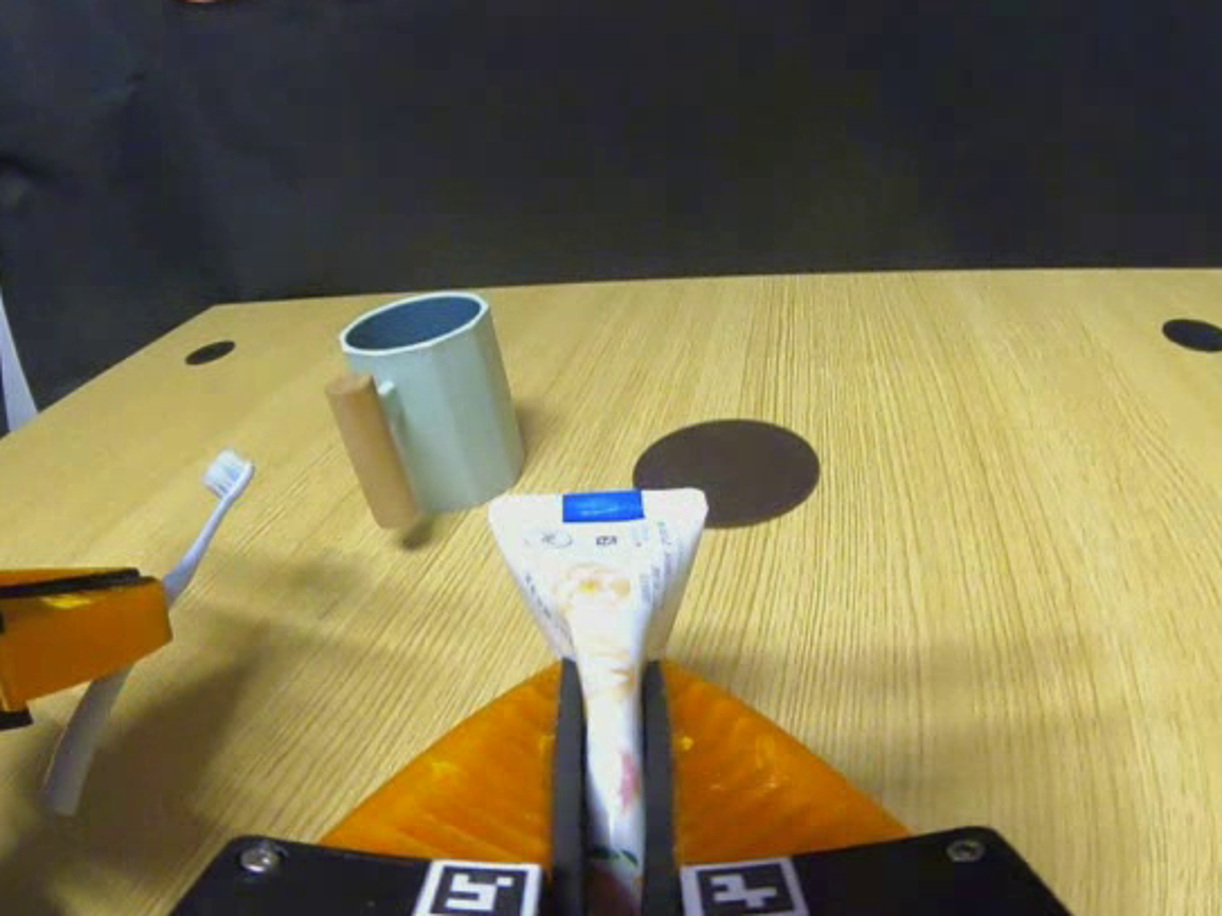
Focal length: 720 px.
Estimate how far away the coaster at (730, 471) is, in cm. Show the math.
True size ~ 9.2 cm
Opposite edges: (633, 474), (818, 474)
Size in the image = 818 - 633 = 185 px
Depth = focal length * true size / size in the image = 720 * 9.2 / 185 = 35.8 cm
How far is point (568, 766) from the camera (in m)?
0.096
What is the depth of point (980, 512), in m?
0.283
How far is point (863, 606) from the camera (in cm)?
24.9
